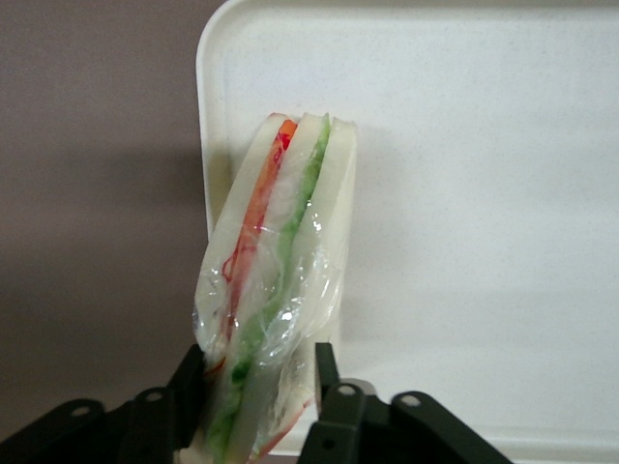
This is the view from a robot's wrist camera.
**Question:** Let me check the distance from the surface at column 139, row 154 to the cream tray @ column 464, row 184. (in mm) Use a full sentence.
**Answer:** The direct distance between the surface at column 139, row 154 and the cream tray @ column 464, row 184 works out to 178 millimetres.

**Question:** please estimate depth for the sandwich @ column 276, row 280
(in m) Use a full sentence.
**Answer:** The sandwich @ column 276, row 280 sits 0.133 metres from the camera.

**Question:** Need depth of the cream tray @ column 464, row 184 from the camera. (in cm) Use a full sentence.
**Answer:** The distance from the camera to the cream tray @ column 464, row 184 is 20.2 centimetres.

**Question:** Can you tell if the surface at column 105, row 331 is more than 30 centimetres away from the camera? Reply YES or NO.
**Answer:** NO.

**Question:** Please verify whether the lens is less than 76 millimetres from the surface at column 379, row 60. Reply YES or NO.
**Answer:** NO.

